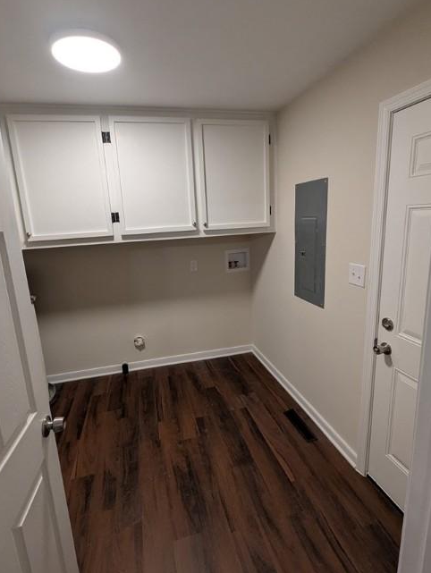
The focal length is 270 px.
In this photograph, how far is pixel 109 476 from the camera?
1.72m

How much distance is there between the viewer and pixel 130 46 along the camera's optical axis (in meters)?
1.21

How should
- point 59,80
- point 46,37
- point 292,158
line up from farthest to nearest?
point 292,158 > point 59,80 > point 46,37

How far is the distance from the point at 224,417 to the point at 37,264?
2.13m

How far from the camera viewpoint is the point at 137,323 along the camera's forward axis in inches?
110

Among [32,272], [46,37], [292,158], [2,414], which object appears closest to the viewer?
[2,414]

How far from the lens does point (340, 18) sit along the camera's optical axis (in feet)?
3.68

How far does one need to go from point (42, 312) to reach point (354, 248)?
266 centimetres

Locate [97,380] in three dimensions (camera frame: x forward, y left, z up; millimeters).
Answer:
(2737, 1193, -941)

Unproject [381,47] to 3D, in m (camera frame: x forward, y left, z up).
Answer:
(1.24, -0.77, 1.11)

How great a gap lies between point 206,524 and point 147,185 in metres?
2.15

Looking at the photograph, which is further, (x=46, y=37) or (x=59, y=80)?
(x=59, y=80)

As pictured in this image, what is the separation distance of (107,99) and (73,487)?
248 cm

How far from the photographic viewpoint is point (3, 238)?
29.0 inches

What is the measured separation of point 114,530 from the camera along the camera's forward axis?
4.64 feet

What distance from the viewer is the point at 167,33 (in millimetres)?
1144

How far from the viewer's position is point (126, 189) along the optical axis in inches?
80.1

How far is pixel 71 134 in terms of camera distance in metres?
1.85

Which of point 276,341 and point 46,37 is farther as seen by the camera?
point 276,341

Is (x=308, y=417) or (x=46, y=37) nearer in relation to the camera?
(x=46, y=37)

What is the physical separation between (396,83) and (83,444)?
280 cm

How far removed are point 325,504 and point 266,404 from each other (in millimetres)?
837

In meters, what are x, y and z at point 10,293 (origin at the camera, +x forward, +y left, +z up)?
(0.76, 0.59, -0.02)
